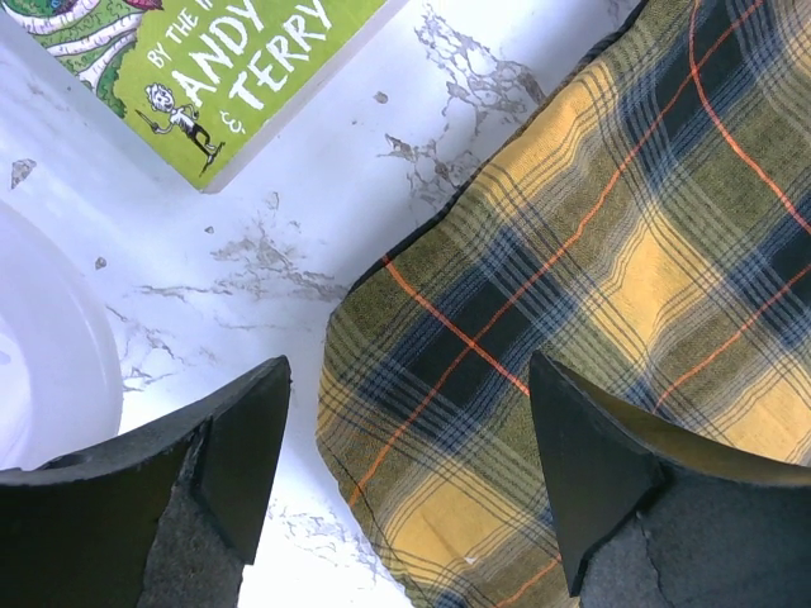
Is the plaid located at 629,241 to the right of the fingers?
Yes
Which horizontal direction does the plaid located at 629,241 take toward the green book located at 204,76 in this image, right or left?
Left
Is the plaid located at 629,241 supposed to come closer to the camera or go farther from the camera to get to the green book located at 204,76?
Closer
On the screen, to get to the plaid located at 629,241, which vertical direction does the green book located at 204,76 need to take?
Down
